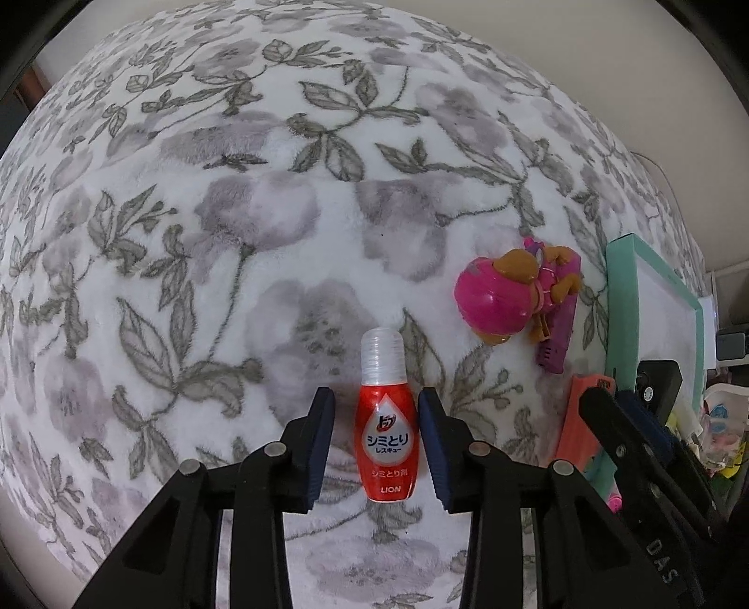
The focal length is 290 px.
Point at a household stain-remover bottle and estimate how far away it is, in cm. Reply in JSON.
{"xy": [386, 424], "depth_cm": 10.7}
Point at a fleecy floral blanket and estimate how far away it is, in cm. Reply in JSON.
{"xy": [245, 184], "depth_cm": 12.8}
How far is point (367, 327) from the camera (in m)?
0.132
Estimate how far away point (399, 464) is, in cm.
10.6
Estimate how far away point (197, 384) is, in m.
0.115
